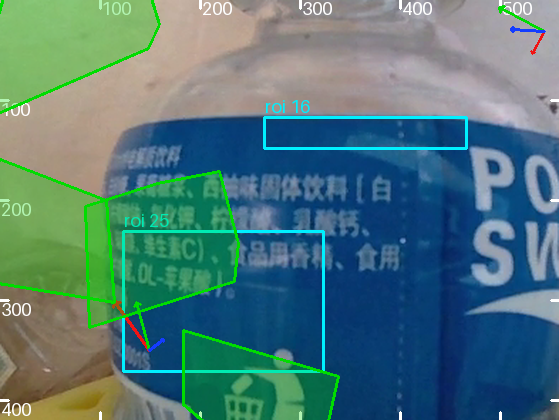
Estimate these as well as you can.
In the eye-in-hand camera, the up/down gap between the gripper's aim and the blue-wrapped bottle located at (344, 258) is 1.7 inches up.
